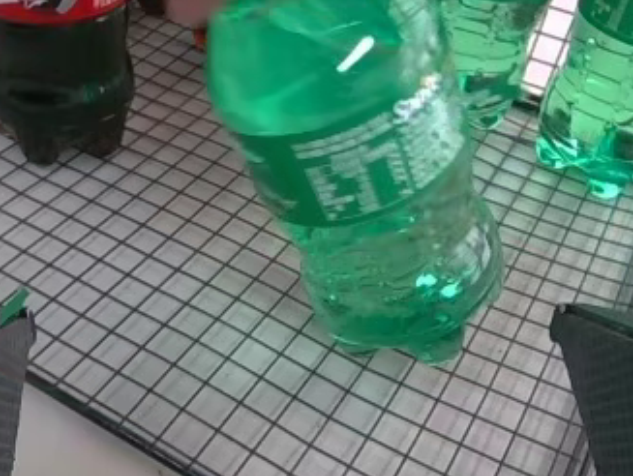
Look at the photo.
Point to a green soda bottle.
(364, 149)
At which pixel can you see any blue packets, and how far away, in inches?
I can't see the blue packets here.
